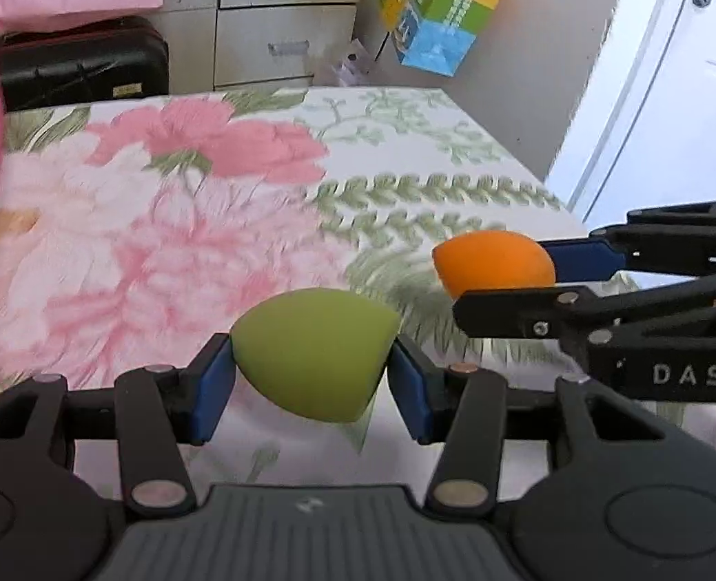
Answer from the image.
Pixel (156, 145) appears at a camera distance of 31 centimetres.
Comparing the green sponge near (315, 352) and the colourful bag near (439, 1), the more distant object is the colourful bag.
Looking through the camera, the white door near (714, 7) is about 58 centimetres away.
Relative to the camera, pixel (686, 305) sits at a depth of 13 centimetres.
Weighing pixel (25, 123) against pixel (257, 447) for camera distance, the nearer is pixel (257, 447).
